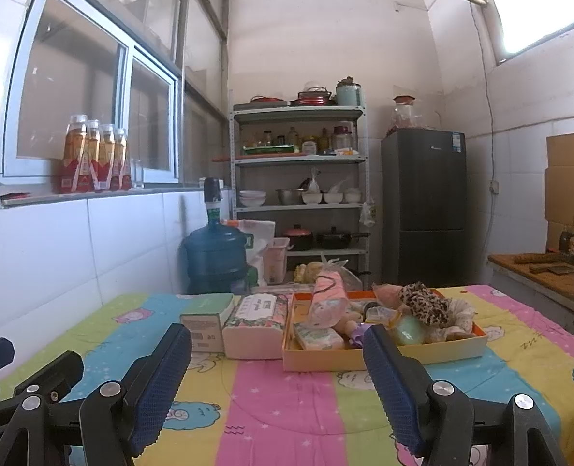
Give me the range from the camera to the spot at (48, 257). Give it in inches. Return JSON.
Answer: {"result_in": 17.4}
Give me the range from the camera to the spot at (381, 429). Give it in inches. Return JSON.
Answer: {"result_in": 9.6}
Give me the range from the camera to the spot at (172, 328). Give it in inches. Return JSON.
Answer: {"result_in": 4.2}
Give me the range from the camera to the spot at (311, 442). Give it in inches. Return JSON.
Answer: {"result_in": 9.3}
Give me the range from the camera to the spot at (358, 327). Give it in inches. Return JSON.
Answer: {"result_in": 16.2}
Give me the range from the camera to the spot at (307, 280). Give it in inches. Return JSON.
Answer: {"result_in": 57.1}
